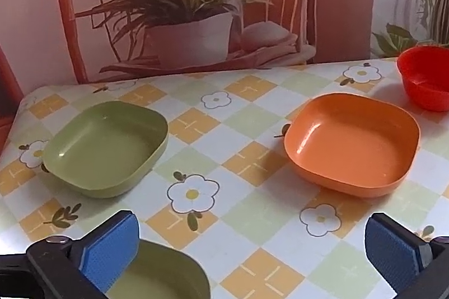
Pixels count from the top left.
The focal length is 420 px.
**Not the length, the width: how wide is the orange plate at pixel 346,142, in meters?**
around 0.152 m

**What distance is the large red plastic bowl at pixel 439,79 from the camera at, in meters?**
around 0.585 m

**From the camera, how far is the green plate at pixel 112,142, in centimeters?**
around 53.8 cm

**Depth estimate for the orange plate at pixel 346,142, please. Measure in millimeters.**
around 507 mm

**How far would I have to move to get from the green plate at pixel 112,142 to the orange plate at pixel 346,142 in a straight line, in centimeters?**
around 30.3 cm

